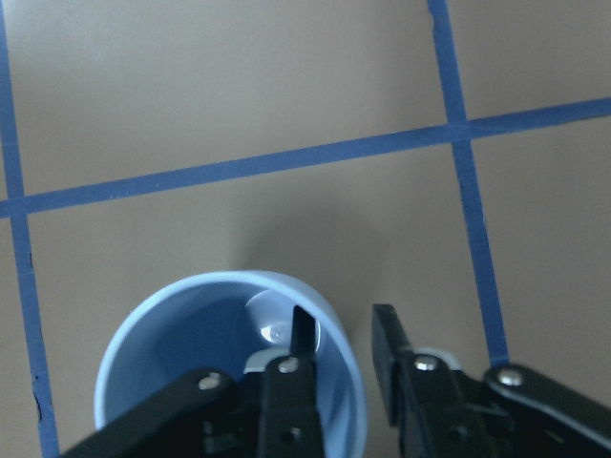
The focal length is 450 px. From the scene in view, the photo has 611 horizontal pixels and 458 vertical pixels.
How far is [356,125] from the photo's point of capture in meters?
0.231

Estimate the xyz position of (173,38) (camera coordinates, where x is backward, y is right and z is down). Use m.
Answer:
(-0.238, -0.075, -0.101)

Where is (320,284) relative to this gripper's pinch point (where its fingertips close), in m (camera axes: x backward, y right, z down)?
(-0.071, -0.008, -0.009)

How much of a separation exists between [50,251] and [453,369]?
0.719 ft

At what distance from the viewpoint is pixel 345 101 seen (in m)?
0.231

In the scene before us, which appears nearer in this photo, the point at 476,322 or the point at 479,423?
the point at 479,423

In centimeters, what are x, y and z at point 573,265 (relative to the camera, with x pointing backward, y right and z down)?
(-22.4, 13.0, 1.9)

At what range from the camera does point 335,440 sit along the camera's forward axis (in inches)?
5.91

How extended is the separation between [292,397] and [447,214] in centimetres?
15.4

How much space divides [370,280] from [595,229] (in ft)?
0.377

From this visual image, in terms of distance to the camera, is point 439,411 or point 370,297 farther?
point 370,297

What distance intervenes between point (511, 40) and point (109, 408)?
24.1 cm

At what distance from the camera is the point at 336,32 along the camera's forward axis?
23.2 centimetres

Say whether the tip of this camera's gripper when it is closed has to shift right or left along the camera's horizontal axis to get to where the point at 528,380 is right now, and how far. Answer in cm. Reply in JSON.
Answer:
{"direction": "right", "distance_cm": 3.8}

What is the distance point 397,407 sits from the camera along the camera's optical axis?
0.120 m

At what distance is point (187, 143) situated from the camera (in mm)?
236

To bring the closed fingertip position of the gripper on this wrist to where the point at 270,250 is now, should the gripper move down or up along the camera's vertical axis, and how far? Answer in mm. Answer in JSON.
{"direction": "up", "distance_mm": 27}

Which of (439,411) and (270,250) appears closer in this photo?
(439,411)

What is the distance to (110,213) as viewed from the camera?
9.39 inches

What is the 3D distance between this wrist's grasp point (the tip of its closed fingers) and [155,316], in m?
0.070

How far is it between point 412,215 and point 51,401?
21.6cm

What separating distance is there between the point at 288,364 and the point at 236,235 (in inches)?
4.99

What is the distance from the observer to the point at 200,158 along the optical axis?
236mm

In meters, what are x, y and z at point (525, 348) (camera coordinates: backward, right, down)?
(-0.224, 0.107, 0.061)

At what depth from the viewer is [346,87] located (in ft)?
0.759
